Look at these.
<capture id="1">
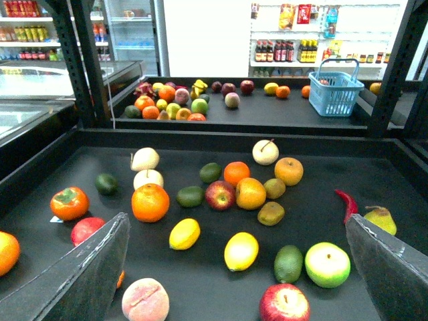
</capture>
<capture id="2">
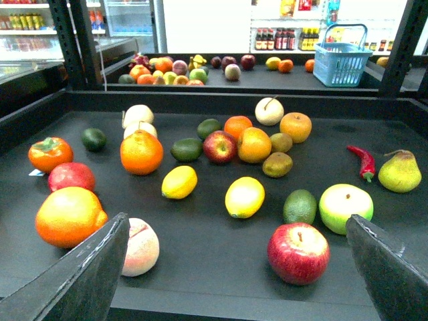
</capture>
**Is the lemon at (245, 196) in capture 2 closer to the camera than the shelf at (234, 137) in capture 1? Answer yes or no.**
Yes

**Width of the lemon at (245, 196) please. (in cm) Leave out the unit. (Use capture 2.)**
8.7

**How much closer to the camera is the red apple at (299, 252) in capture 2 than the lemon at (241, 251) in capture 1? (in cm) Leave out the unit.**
19.7

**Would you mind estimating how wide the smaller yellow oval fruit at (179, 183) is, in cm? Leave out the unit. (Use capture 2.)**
8.2

